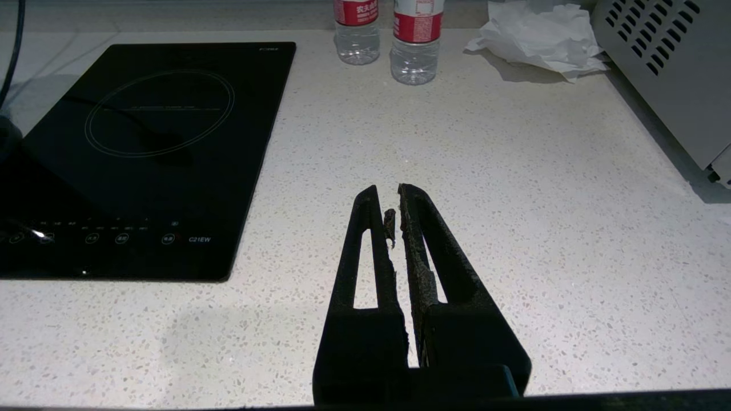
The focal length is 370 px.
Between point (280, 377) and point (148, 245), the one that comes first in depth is point (280, 377).
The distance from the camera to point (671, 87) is 40 centimeters.
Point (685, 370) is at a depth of 27 centimeters.
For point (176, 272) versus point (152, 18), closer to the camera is point (176, 272).
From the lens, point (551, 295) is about 31 centimeters away.
